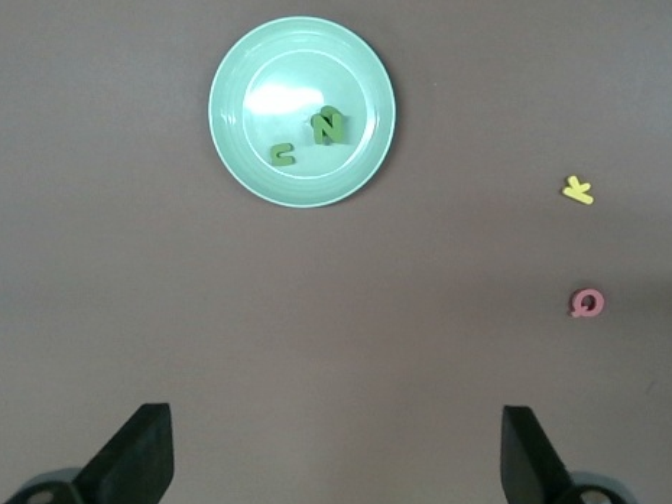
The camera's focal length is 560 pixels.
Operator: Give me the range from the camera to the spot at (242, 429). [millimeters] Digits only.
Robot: 700
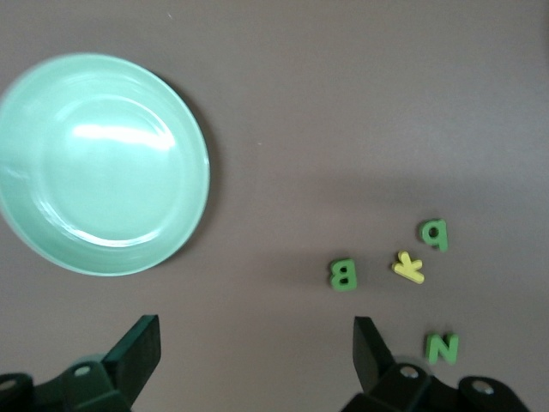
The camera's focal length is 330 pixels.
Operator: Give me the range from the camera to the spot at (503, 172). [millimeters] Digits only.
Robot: 325
